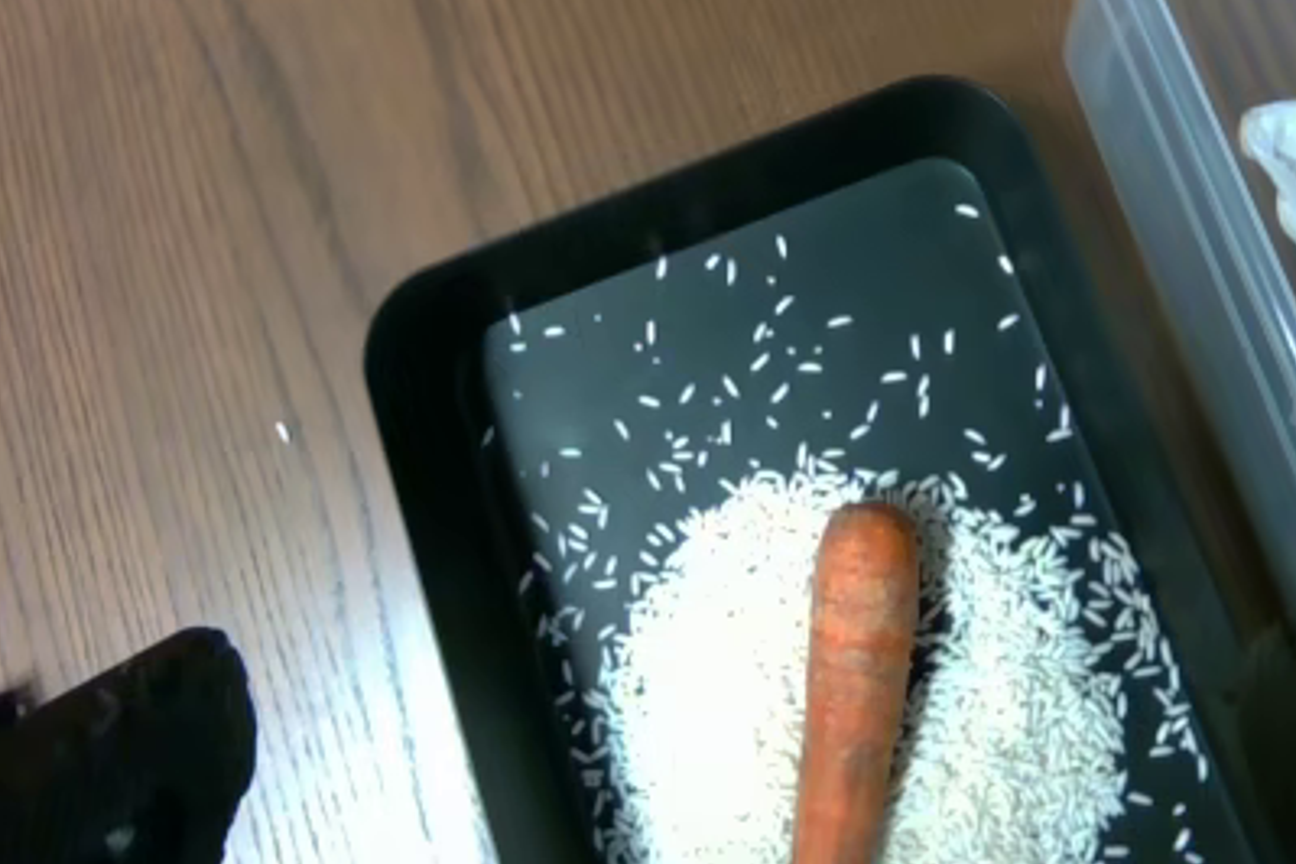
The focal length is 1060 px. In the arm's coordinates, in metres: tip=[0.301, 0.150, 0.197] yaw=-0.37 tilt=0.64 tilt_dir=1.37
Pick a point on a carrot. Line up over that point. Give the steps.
Carrot: pixel (868, 579)
Going straight down, the gripper lands at: (820, 560)
Gap right in the picture ≈ 0.013 m
Gap up in the picture ≈ -0.005 m
Picture right, in the arm's axes = (cos(yaw), sin(yaw)) = (cos(-0.37), sin(-0.37)) = (0.932, -0.362)
Picture up, in the arm's axes = (-sin(yaw), cos(yaw)) = (0.362, 0.932)
Move = gap right · picture right + gap up · picture up = 0.013 · (0.932, -0.362) + (-0.005) · (0.362, 0.932) = (0.010, -0.009) m
New position = tip + move = (0.301, 0.150) + (0.010, -0.009) = (0.311, 0.141) m
Length of the move = √(0.010² + (-0.009)²) = 0.013 m
Lined up to begin with (within 0.02 m)? 0.013 < 0.02, so yes
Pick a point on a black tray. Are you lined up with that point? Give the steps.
Black tray: pixel (501, 394)
Going straight down, the gripper lands at: (820, 560)
Gap right in the picture ≈ -0.097 m
Gap up in the picture ≈ 0.045 m
Picture right, in the arm's axes = (cos(yaw), sin(yaw)) = (cos(-0.37), sin(-0.37)) = (0.932, -0.362)
Picture up, in the arm's axes = (-sin(yaw), cos(yaw)) = (0.362, 0.932)
Move = gap right · picture right + gap up · picture up = -0.097 · (0.932, -0.362) + 0.045 · (0.362, 0.932) = (-0.074, 0.077) m
New position = tip + move = (0.301, 0.150) + (-0.074, 0.077) = (0.227, 0.227) m
Length of the move = √((-0.074)² + 0.077²) = 0.107 m
Lined up (within 0.02 m)? 0.107 ≥ 0.02, so no
